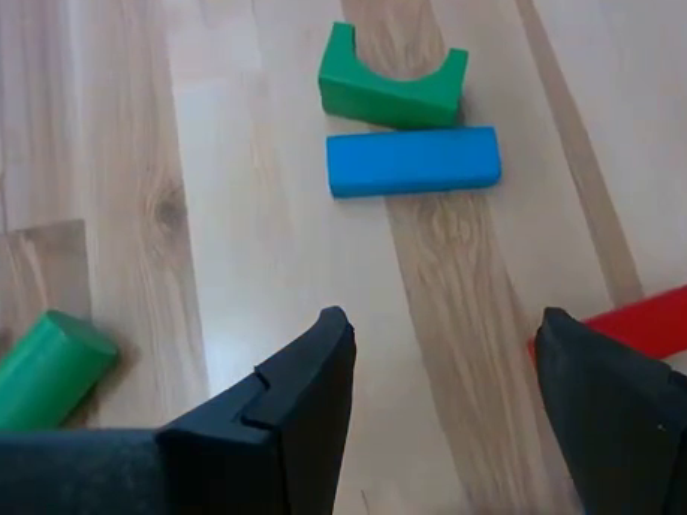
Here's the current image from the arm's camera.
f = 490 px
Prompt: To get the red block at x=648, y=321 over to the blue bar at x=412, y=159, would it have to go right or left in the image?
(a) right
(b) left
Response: (b) left

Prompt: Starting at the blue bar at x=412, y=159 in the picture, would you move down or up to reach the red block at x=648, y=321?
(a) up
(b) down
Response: (b) down

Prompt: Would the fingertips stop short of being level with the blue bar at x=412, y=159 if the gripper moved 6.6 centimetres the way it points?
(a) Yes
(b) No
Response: (a) Yes

